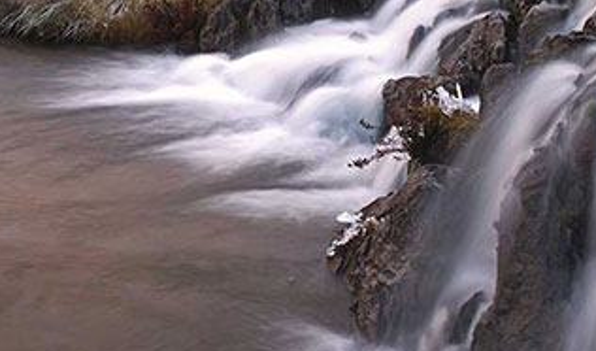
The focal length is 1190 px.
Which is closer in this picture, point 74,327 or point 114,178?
point 74,327

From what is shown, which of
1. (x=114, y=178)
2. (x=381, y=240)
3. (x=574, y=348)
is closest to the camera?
(x=574, y=348)

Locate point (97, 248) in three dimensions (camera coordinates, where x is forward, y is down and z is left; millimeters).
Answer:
(8004, 490, 1362)

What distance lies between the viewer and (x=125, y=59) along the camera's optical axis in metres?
13.5

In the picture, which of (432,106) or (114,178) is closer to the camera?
(432,106)

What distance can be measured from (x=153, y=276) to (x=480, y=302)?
2.25 metres

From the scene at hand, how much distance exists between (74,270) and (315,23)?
6.05m

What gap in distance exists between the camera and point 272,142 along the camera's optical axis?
34.1 ft

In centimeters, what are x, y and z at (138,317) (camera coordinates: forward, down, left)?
(694, 84, 94)

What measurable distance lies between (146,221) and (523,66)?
9.45 feet

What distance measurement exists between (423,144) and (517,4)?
2486 millimetres

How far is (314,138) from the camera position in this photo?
1039cm

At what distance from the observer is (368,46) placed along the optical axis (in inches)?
461

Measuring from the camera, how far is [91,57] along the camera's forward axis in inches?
536

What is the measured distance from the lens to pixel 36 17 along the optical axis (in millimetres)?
14316

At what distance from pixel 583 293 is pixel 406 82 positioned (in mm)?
3300

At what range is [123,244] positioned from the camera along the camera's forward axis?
8095 mm

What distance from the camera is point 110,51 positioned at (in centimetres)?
1385

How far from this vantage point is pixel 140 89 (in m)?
12.3

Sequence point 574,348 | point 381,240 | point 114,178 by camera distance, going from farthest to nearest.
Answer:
point 114,178 > point 381,240 > point 574,348

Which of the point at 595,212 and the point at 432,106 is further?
the point at 432,106

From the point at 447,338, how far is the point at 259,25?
23.7ft

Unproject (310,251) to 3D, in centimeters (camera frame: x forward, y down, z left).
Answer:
(795, 51, -8)
